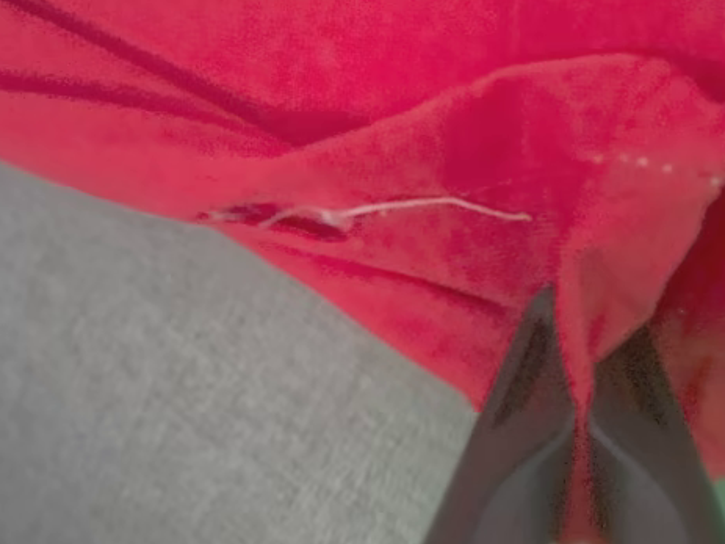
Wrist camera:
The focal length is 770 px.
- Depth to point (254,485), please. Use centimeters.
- It's about 13.0 cm away.
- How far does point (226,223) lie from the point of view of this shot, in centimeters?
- Depth: 12.1 cm.
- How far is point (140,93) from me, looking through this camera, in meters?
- Around 0.130 m.
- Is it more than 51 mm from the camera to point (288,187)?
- Yes
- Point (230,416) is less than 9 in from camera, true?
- Yes
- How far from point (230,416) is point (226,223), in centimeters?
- I get 3.0 cm.
